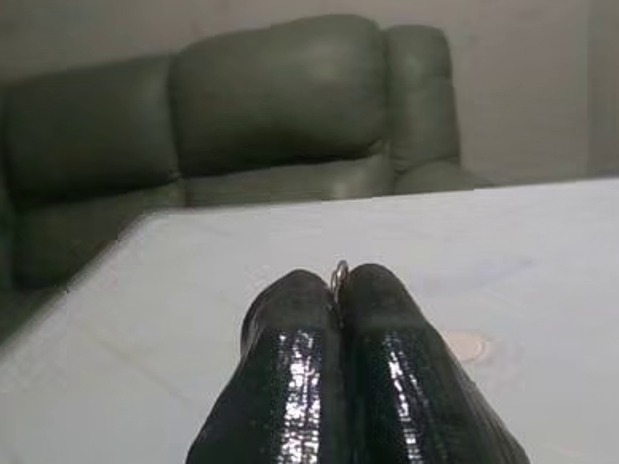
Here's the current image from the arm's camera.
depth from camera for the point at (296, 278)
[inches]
4 inches.
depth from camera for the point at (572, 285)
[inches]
20 inches.
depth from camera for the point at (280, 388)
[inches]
3 inches.
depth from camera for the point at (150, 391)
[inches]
18 inches.
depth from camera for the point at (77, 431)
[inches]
16 inches.
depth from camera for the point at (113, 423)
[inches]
16 inches.
